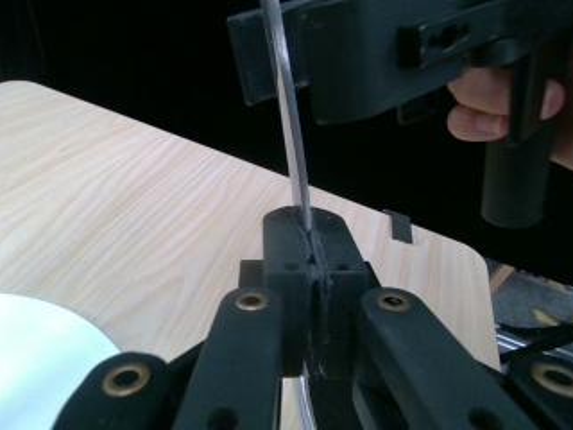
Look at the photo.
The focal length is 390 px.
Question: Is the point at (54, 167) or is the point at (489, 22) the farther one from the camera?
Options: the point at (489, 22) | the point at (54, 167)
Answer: the point at (54, 167)

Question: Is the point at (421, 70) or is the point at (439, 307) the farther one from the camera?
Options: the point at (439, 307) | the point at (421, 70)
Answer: the point at (439, 307)

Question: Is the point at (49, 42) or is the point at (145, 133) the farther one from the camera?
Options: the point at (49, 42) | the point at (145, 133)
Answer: the point at (49, 42)

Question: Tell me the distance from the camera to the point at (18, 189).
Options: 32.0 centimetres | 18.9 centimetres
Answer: 32.0 centimetres

